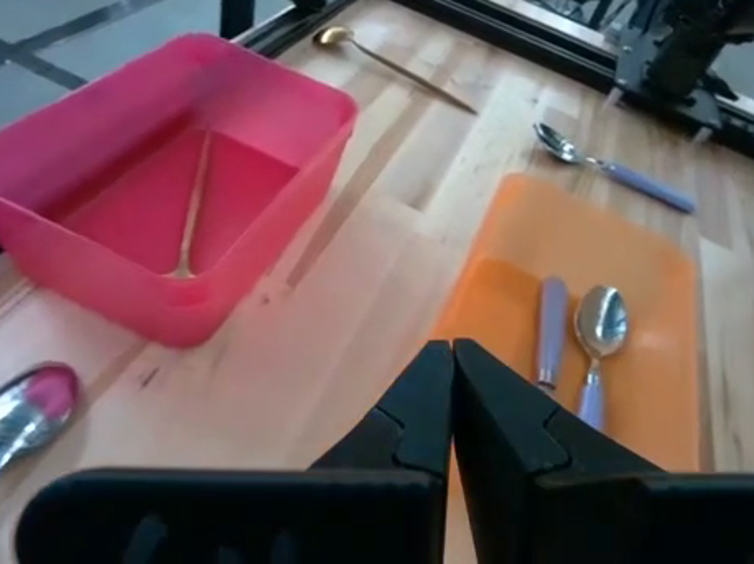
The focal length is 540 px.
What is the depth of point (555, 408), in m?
0.07
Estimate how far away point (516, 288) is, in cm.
36.2
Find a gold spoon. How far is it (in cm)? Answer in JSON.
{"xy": [335, 35], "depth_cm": 51.4}
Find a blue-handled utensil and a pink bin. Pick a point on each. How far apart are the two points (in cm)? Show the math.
Blue-handled utensil: at (558, 145), depth ≈ 48.4 cm
Pink bin: at (76, 178), depth ≈ 29.6 cm
Gap across the image ≈ 32.9 cm
Depth gap = 48.4 - 29.6 = 18.8 cm
Total distance = sqrt(gap across the image^2 + depth gap^2) = sqrt(32.9^2 + 18.8^2) = 37.9 cm
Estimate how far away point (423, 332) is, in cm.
31.8
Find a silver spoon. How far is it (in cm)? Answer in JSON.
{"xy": [20, 416], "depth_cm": 22.5}
